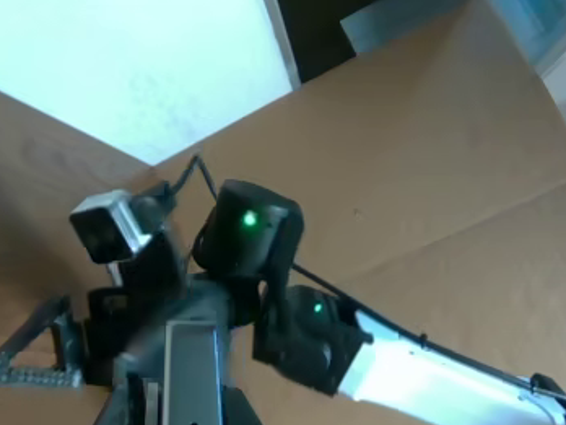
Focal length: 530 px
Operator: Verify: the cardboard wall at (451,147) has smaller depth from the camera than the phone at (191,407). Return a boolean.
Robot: False
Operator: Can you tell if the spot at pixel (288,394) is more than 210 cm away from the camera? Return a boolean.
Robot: False
